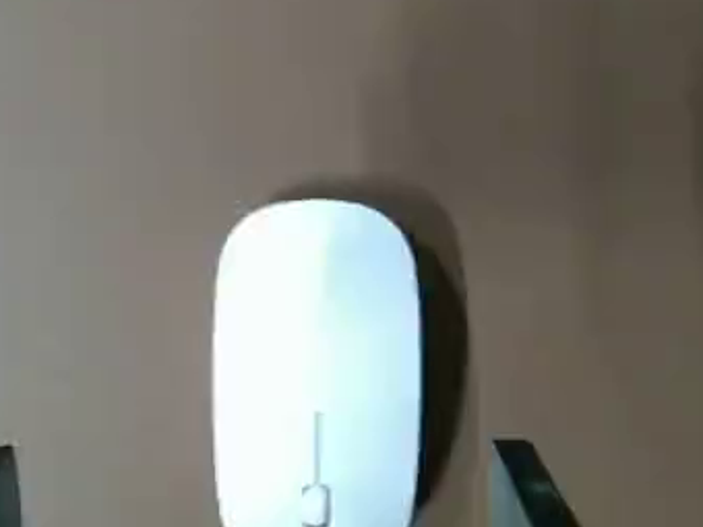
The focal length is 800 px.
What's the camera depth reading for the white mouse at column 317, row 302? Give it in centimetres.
Approximately 22.3 centimeters.
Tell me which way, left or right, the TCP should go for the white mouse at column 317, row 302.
Right.
